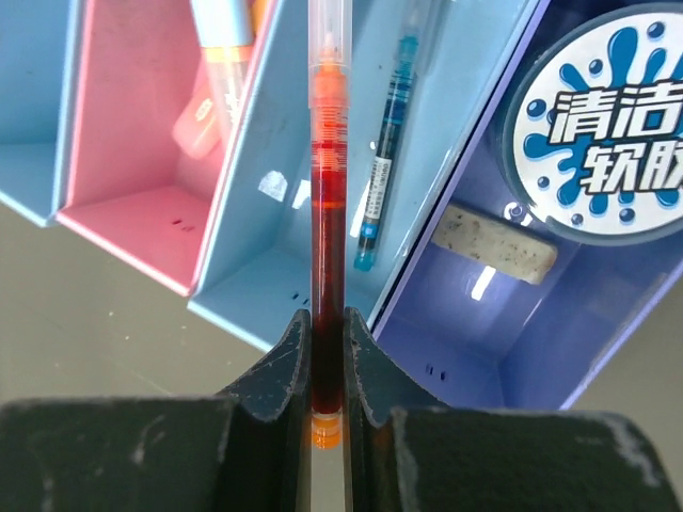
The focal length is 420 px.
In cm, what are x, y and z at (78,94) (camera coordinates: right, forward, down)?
(-10.7, 16.8, -6.7)

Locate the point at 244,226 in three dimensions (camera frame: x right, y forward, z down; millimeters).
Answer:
(-44, 190, -15)

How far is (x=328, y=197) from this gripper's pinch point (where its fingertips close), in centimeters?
5.2

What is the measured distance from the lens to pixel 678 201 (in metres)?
0.116

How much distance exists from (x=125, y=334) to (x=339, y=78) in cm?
28.1

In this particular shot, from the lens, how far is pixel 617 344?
0.135 meters

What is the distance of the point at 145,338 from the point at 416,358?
0.680 ft

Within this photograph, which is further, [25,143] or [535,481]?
[25,143]

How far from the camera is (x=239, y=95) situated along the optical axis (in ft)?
0.624

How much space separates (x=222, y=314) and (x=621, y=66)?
161 millimetres

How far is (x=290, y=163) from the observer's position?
0.203m

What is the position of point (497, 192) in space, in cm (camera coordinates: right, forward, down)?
(7.2, 19.2, -3.1)

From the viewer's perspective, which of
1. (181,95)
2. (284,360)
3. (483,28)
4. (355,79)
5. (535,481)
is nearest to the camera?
(535,481)

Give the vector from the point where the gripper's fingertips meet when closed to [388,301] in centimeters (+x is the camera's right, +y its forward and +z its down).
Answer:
(2.1, 0.6, -0.5)

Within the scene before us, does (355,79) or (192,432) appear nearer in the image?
(192,432)

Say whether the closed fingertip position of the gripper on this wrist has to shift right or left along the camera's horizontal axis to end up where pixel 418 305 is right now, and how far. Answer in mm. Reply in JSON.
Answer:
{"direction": "right", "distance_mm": 45}

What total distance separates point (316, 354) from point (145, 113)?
0.546ft

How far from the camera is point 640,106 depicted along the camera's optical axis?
4.37 inches

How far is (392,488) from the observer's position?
0.105 ft

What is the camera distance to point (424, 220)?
0.464 feet

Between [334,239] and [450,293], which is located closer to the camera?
[334,239]

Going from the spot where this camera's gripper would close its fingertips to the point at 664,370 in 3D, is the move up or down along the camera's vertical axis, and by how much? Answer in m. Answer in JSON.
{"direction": "down", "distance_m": 0.034}

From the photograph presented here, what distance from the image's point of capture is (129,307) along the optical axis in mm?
300

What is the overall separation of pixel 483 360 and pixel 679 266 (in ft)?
0.376

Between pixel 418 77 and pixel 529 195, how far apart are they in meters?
0.092

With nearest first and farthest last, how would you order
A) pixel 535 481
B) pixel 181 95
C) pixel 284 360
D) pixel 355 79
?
pixel 535 481 → pixel 284 360 → pixel 355 79 → pixel 181 95

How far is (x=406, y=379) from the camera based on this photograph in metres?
0.084
